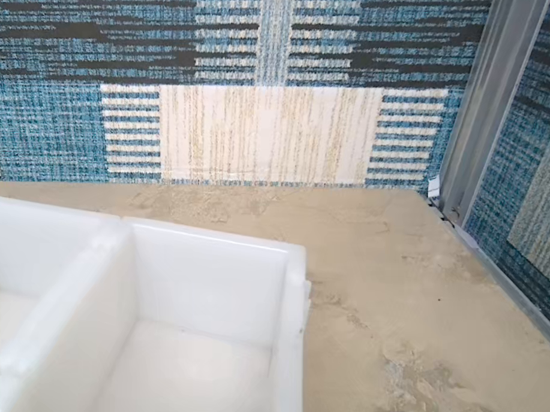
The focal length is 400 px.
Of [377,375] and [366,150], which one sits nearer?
[377,375]

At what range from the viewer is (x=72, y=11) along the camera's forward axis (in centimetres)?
40.4

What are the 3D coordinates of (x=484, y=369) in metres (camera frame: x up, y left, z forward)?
(-0.102, -0.134, 0.304)

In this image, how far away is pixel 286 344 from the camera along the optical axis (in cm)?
18.6

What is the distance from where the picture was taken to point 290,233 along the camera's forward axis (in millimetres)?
415

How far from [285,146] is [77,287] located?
352 mm

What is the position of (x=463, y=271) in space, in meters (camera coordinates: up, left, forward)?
(-0.054, -0.157, 0.396)

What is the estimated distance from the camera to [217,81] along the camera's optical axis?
1.523 ft

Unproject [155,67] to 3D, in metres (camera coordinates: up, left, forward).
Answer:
(0.148, 0.138, 0.445)

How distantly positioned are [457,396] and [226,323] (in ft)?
0.49

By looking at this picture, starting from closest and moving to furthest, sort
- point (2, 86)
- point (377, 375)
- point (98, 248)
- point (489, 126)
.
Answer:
point (98, 248) → point (377, 375) → point (2, 86) → point (489, 126)

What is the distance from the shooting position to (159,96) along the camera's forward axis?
0.46m

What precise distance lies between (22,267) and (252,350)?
0.18 meters

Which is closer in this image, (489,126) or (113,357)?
(113,357)

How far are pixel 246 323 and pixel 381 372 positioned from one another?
0.304 feet

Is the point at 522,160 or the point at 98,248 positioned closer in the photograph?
the point at 98,248

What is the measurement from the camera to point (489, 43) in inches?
19.00

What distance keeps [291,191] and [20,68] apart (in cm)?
34.2

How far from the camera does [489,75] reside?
1.600 feet

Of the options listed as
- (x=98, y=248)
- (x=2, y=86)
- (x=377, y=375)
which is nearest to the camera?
(x=98, y=248)

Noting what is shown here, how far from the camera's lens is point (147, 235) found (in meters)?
0.25

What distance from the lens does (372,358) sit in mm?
294

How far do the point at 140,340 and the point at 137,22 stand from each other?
32.1cm
